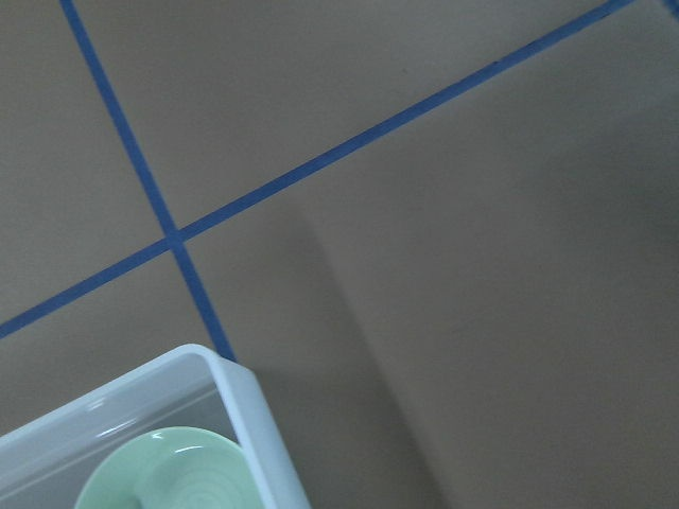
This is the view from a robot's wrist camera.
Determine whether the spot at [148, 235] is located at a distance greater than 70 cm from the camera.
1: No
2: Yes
1
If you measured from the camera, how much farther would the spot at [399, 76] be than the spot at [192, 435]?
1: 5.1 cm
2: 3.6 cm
1
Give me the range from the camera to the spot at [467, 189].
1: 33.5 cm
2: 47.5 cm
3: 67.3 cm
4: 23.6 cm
1
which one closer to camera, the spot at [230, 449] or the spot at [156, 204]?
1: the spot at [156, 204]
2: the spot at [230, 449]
2
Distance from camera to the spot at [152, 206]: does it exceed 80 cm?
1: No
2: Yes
1
